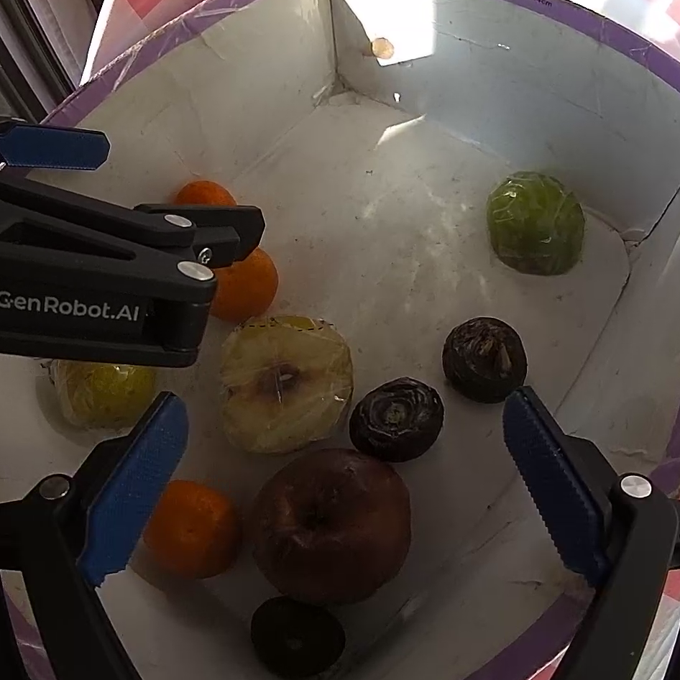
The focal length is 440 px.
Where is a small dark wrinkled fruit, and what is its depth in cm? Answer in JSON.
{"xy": [398, 420], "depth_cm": 17.8}
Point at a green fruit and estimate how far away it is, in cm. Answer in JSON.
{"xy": [533, 216], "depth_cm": 20.9}
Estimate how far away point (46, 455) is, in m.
0.171
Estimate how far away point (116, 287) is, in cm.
7.5
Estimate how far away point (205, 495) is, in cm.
16.2
